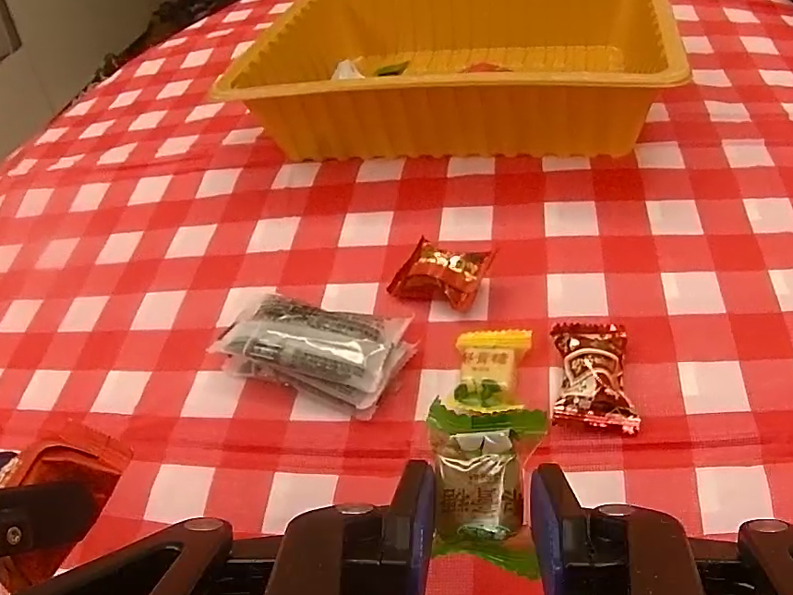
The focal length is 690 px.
Suppose a radar at the camera lens pinged once. Would the echo off the grey packs at x=318, y=356 arrive before the echo off the green candy at x=481, y=481?
No.

Suppose the image is rotated 180 degrees. Which of the grey packs at x=318, y=356 or the green candy at x=481, y=481 would end up nearer the bottom edge?
The grey packs.

If a vertical line is drawn on the image halfway between the green candy at x=481, y=481 and the grey packs at x=318, y=356, is the grey packs at x=318, y=356 to its right or left?
Left.

Rotate this image 180 degrees: would the grey packs at x=318, y=356 then appear higher than the green candy at x=481, y=481?
No.

If the grey packs at x=318, y=356 and the green candy at x=481, y=481 traded places, would the grey packs at x=318, y=356 then be on the left or right of the green candy at x=481, y=481 in the photo?
Right.

To make the grey packs at x=318, y=356 as far from the camera as the green candy at x=481, y=481, which way would the grey packs at x=318, y=356 need to move, toward the camera or away from the camera?
Toward the camera.

